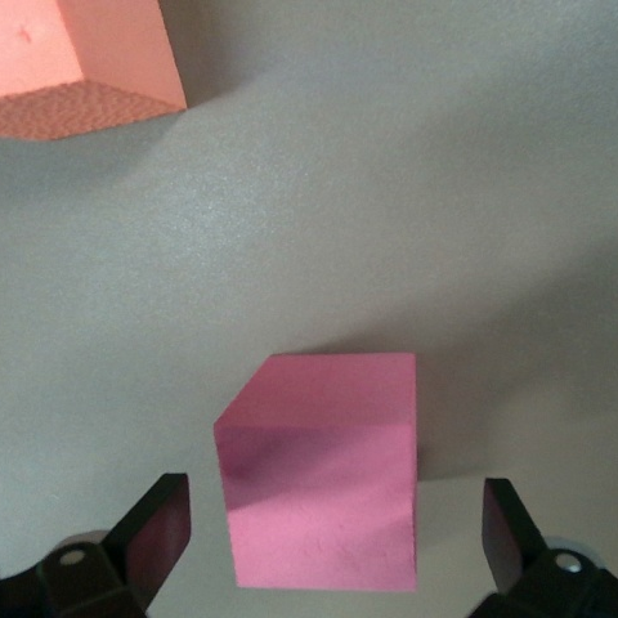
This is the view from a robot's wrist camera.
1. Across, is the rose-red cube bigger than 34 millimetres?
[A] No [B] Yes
B
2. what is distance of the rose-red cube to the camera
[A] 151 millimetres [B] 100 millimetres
A
